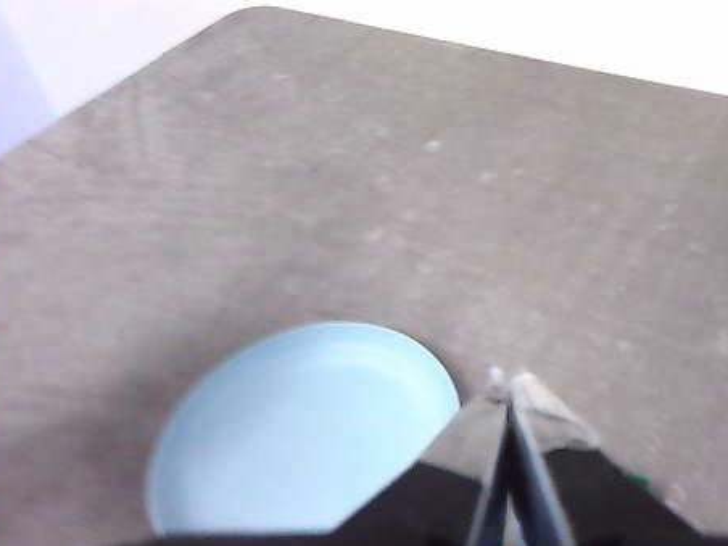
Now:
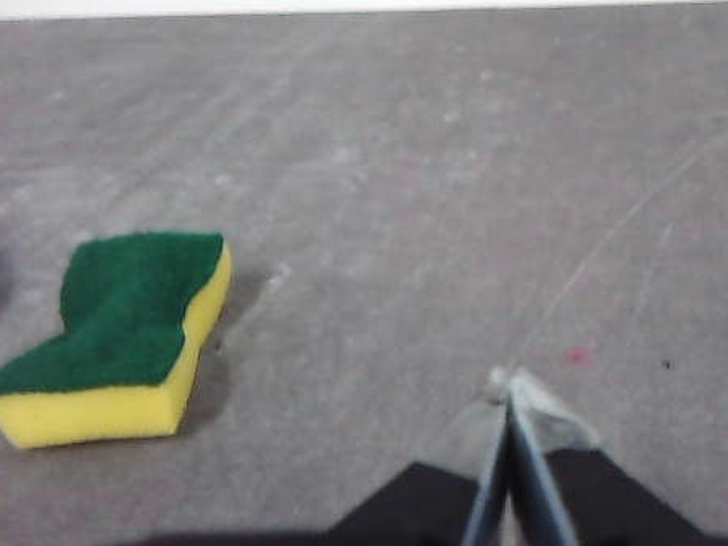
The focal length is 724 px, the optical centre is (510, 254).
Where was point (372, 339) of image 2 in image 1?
out of view
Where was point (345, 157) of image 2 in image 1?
out of view
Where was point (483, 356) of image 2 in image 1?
out of view
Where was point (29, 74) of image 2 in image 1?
[458, 138]
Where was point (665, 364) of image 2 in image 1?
out of view
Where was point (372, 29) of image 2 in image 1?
out of view
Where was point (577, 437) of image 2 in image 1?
on the gripper
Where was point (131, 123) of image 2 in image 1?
[546, 239]
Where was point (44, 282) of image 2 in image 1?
hidden
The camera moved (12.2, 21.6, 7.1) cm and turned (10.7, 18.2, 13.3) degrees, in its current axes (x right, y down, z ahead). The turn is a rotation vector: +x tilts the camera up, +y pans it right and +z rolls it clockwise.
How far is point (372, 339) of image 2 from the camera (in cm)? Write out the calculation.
Same point in image 1: out of view, so can't triangulate
Depth ≈ 32.5 cm
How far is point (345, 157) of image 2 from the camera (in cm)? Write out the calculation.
Same point in image 1: out of view, so can't triangulate
Depth ≈ 47.6 cm
